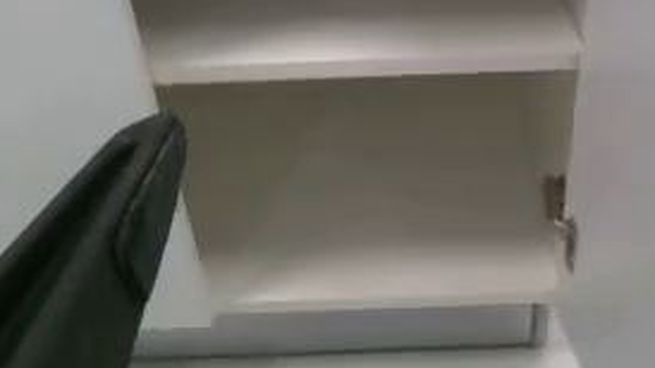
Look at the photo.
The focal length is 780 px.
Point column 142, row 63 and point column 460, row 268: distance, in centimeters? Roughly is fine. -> Roughly 39 centimeters in a straight line.
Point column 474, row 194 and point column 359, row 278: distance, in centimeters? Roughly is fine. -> Roughly 17 centimeters in a straight line.
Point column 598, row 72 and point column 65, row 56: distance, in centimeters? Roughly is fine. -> Roughly 43 centimeters in a straight line.
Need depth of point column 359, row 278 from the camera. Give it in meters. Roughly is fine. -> Looks like 0.84 meters.
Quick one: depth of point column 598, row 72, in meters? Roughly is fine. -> That's 0.59 meters.
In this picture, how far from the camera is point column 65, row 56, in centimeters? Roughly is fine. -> 66 centimeters or so.
